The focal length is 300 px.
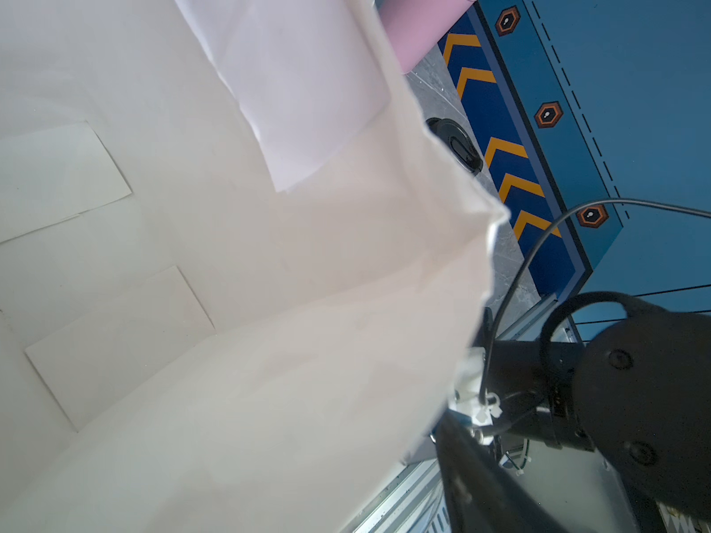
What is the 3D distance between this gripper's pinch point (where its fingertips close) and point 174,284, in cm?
22.7

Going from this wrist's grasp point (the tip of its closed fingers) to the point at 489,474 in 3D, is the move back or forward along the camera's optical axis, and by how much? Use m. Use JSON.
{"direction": "back", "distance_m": 0.023}

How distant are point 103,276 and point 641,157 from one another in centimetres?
76.6

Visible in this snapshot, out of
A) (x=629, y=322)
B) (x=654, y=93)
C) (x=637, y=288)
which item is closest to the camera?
(x=629, y=322)

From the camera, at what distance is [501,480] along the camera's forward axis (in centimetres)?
7.0

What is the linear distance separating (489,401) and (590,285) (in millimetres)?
564

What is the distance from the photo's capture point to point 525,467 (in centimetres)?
47.4

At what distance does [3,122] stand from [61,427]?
0.23m

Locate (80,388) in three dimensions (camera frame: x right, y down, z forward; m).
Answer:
(-0.205, 0.085, 0.206)

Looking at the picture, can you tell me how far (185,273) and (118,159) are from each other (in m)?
0.12

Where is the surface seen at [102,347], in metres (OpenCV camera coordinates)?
(-0.199, 0.060, 0.219)

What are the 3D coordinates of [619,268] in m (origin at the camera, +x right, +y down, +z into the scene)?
(0.478, 0.002, 0.593)

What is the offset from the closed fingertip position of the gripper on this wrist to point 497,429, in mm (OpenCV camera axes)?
(102, 50, 113)

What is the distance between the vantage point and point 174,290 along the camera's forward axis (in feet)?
0.84

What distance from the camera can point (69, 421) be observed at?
0.655 ft

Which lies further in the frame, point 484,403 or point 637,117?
point 637,117

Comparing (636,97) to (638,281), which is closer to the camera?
(636,97)

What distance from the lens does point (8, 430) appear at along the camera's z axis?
0.18m

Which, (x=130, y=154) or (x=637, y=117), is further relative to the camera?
(x=637, y=117)

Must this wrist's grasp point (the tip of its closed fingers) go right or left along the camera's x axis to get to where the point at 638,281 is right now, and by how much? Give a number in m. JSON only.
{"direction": "right", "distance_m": 0.506}

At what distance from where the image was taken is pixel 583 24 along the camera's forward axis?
0.55 meters

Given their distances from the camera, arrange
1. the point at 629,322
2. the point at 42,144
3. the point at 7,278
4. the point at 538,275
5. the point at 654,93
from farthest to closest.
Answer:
the point at 538,275
the point at 654,93
the point at 42,144
the point at 7,278
the point at 629,322

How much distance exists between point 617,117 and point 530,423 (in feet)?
1.91

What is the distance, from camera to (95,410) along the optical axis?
8.21 inches

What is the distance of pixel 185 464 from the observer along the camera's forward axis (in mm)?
70

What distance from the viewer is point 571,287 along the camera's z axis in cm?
65.2

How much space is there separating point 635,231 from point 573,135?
0.624ft
